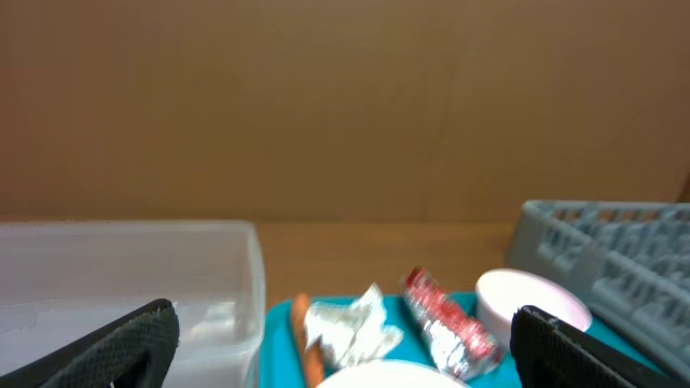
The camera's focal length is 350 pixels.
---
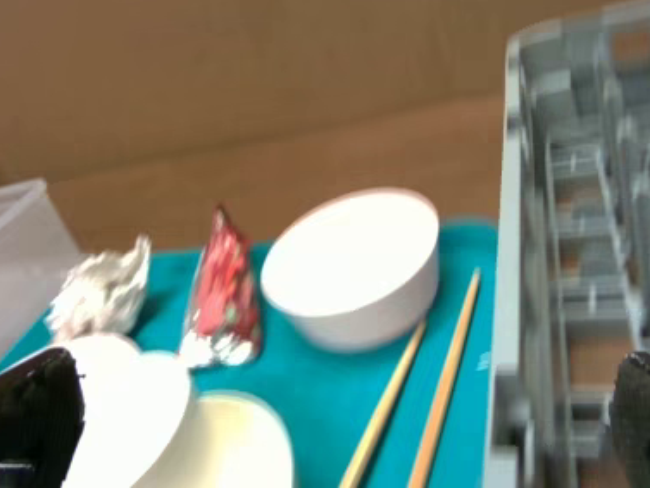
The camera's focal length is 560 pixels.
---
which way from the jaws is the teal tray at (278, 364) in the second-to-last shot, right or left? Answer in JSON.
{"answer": "left"}
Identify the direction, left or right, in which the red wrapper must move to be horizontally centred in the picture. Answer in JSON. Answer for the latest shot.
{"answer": "right"}
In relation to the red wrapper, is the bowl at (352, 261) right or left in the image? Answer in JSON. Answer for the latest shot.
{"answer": "right"}
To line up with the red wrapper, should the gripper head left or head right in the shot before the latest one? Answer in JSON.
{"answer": "right"}
